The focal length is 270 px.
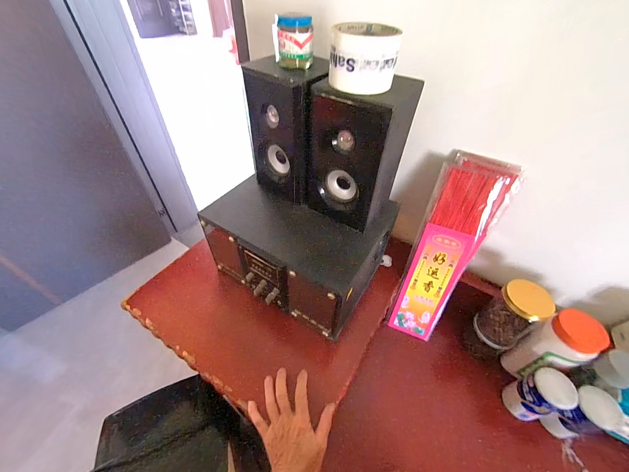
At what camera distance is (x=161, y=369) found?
120.9 cm

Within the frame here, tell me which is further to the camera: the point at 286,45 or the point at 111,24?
the point at 111,24

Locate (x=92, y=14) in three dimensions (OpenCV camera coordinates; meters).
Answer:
(-0.824, -0.822, 1.001)

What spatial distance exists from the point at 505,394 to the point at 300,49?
2.515 ft

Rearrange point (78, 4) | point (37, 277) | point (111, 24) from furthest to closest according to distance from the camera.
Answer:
point (37, 277), point (111, 24), point (78, 4)

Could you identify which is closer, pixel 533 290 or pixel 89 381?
pixel 533 290

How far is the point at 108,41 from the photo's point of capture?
3.519 ft

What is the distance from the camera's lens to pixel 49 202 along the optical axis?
1.295m

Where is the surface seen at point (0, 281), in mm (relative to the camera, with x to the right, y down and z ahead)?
(-1437, 208, 1234)

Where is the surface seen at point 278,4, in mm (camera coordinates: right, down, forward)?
(-76, -492, 575)

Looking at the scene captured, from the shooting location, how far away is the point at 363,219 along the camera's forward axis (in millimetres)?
465

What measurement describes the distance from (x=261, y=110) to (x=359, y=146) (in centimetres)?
18.1

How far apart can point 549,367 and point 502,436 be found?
0.640ft

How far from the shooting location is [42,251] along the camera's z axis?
51.75 inches

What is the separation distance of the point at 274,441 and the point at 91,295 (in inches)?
63.91

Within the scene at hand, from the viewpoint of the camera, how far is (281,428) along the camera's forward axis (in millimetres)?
408

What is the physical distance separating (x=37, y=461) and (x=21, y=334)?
57.7cm

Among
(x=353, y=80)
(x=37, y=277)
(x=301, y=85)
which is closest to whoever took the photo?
(x=353, y=80)

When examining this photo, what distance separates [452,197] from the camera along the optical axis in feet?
1.710

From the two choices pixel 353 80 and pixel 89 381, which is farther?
pixel 89 381

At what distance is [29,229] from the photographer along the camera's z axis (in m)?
1.257

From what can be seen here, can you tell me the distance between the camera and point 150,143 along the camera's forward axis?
1.375 metres

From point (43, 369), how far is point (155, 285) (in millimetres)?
1410
